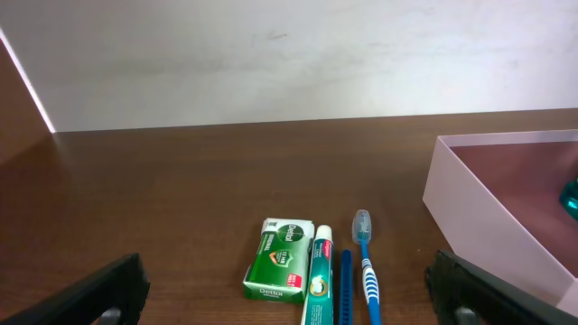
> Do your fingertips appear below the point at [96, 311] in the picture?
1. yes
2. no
2.
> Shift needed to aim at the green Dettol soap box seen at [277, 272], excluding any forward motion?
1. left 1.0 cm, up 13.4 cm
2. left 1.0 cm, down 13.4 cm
2.
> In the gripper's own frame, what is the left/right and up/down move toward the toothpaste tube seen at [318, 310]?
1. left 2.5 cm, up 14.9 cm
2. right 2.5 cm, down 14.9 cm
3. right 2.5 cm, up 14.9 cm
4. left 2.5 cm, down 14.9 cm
2.
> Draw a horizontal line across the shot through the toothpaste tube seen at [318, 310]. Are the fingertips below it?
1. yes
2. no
2.
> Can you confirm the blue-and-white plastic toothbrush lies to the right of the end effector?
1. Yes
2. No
1.
